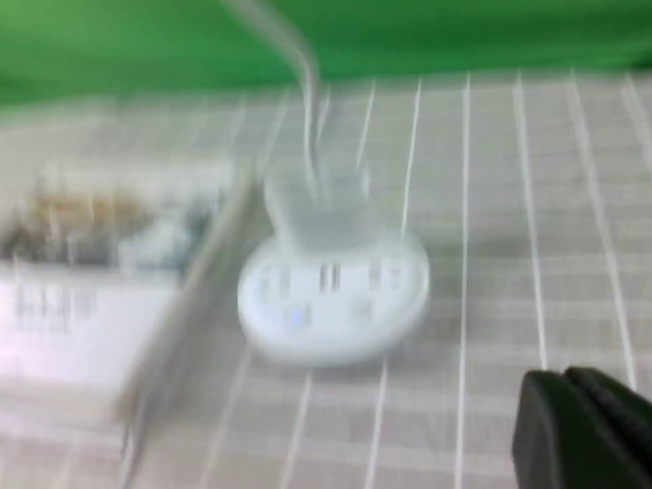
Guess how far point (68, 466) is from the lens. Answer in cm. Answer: 38.0 centimeters
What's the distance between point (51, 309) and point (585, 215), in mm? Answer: 398 millimeters
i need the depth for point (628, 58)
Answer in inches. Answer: 23.1 inches
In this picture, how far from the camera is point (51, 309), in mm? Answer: 442 millimeters
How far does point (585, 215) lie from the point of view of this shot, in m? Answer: 0.464 meters
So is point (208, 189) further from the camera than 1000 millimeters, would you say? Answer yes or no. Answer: no
